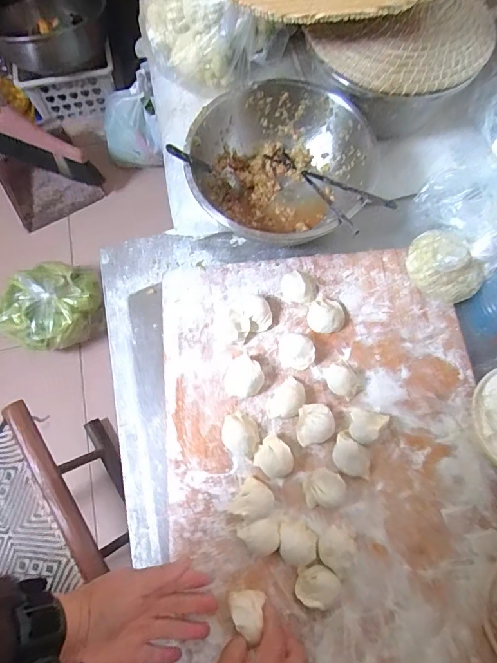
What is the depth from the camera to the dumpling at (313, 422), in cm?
48.2
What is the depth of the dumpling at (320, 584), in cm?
42.7
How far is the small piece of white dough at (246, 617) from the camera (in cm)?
40.9
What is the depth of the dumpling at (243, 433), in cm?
48.0
